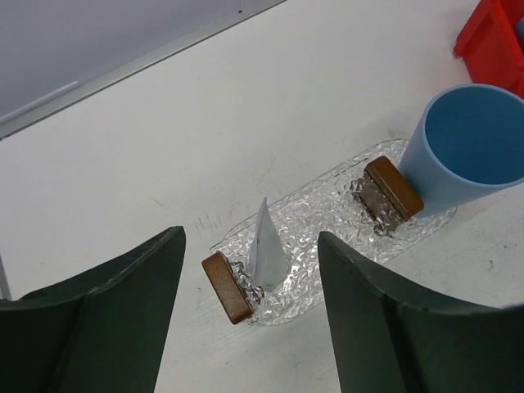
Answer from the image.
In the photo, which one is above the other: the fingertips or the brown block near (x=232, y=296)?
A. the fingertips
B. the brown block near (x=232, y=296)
A.
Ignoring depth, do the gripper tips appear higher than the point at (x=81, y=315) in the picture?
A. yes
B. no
A.
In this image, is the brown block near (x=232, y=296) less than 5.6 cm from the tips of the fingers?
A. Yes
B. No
B.
